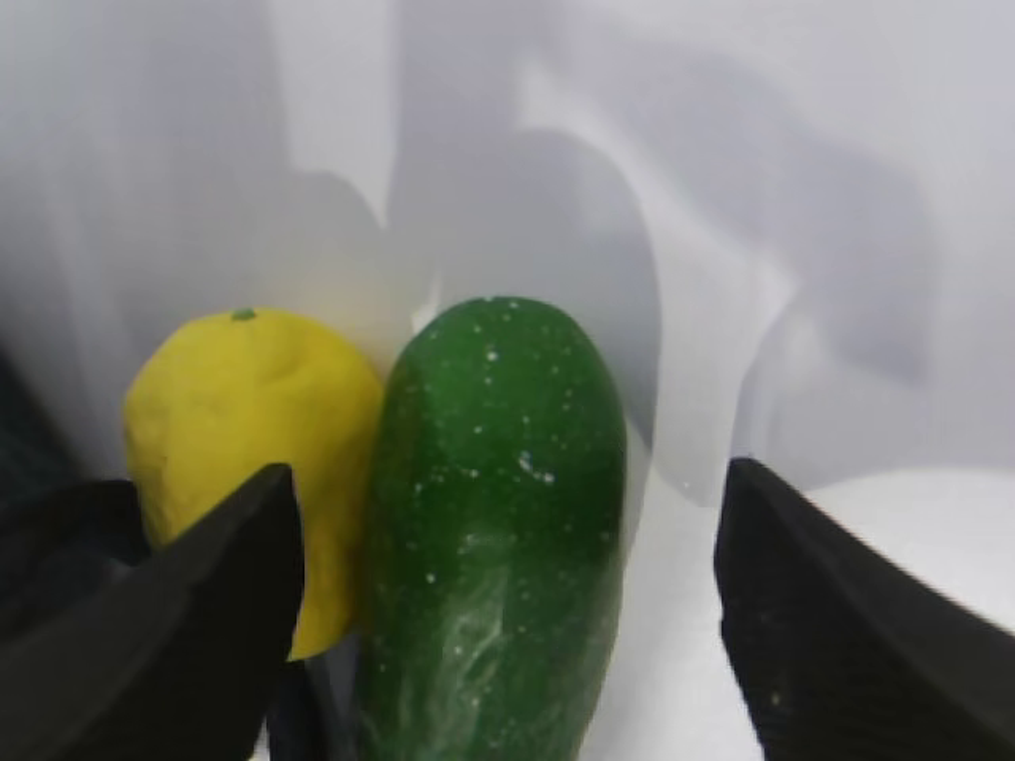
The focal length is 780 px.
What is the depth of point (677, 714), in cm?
15.3
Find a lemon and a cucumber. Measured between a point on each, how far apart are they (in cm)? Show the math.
Lemon: pixel (248, 389), depth ≈ 13.0 cm
Cucumber: pixel (492, 554), depth ≈ 11.1 cm
Difference in the image plane ≈ 4.7 cm
Depth difference = 13.0 − 11.1 = 1.9 cm
Straight-line distance = √(difference in the image plane² + depth difference²) = √(4.7² + 1.9²) = 5.1 cm
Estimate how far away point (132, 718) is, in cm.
6.8
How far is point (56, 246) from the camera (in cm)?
19.4
